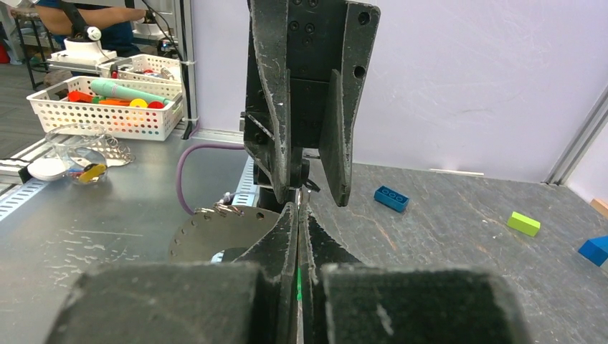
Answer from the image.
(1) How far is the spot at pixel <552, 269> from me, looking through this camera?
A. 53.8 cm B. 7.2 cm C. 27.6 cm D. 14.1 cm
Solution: A. 53.8 cm
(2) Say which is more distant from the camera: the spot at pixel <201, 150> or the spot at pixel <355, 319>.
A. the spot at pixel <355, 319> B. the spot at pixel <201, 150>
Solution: B. the spot at pixel <201, 150>
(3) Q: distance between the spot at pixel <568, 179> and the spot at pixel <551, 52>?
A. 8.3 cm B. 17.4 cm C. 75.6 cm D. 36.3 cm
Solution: D. 36.3 cm
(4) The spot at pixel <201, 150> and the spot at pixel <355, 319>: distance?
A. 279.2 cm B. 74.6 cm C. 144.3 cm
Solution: B. 74.6 cm
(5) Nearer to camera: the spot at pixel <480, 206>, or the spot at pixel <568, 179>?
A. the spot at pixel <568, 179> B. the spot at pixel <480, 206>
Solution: B. the spot at pixel <480, 206>
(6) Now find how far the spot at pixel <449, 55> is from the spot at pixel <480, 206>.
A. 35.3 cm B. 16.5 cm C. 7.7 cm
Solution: A. 35.3 cm
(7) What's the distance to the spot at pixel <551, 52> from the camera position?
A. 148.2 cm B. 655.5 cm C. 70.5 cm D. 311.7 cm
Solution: C. 70.5 cm
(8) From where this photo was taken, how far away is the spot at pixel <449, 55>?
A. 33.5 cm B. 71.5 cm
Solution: B. 71.5 cm
